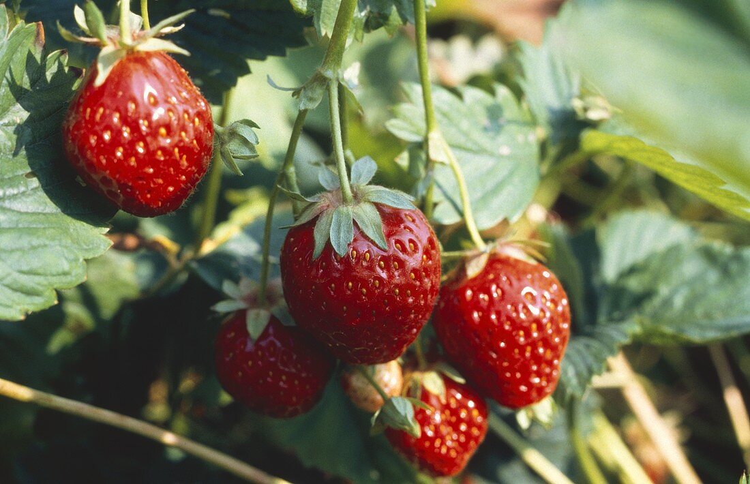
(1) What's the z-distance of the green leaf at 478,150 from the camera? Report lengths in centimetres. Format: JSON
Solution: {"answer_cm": 28.7}
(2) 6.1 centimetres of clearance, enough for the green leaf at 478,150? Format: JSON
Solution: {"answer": true}
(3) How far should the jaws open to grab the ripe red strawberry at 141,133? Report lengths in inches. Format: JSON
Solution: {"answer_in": 1.2}
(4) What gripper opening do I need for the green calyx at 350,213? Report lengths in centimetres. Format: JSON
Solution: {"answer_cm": 2.4}
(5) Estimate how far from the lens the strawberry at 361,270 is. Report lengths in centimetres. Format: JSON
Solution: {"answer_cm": 21.4}
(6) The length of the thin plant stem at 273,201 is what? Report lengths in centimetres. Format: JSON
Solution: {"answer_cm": 4.1}
